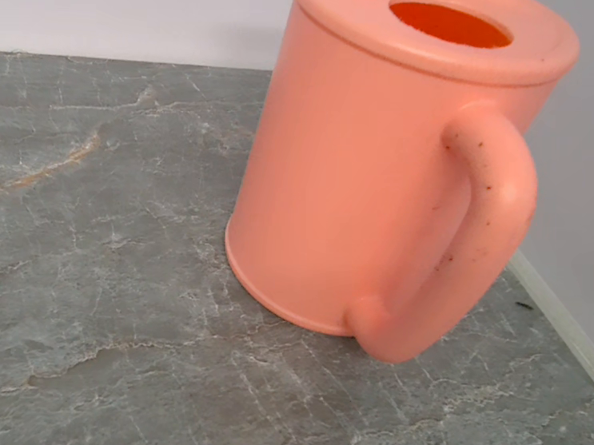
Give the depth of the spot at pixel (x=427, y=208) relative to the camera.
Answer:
About 21.6 cm
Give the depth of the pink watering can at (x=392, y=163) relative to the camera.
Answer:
About 21.2 cm
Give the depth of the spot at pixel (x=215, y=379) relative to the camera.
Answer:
About 21.3 cm
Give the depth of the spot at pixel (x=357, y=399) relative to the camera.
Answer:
About 22.8 cm
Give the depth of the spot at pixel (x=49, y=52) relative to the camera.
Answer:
About 37.8 cm
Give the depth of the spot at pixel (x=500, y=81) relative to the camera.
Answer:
About 19.1 cm
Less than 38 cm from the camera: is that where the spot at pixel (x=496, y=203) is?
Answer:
Yes
